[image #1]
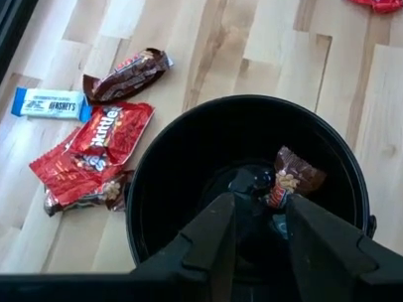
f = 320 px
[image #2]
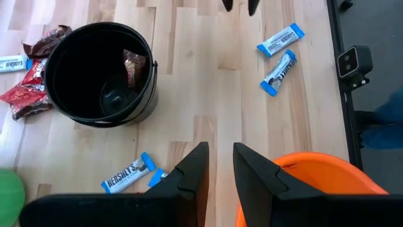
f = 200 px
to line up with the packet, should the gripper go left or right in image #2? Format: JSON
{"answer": "right"}
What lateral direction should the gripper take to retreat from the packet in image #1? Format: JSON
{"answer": "left"}
